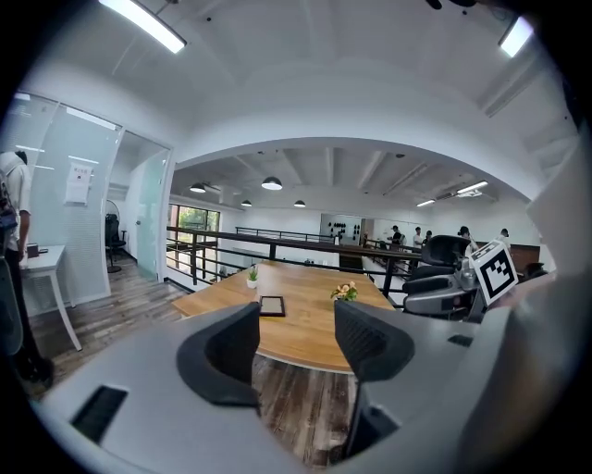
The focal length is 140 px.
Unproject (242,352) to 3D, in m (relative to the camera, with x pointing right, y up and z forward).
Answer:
(-0.034, -0.074, 0.069)

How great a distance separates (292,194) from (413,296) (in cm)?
651.7

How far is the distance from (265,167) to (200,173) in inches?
96.56

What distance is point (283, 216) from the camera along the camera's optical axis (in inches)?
261.98

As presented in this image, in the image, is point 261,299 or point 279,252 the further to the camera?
point 279,252

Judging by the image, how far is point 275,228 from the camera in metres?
6.725

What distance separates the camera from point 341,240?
20.462ft

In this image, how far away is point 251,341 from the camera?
0.079 m

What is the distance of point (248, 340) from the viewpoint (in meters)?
0.076

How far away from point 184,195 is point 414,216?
937.4 centimetres

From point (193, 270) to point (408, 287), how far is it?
2.507 m

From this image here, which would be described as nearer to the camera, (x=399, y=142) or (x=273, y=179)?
(x=399, y=142)

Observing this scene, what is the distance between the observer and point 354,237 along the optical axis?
610.3 centimetres

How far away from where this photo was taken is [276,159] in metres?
4.230

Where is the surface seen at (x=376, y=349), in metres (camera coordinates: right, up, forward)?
(0.037, -0.053, 0.048)

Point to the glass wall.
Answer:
[77,180]

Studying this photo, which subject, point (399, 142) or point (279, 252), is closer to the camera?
point (399, 142)

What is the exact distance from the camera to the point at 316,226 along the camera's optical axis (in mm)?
6341
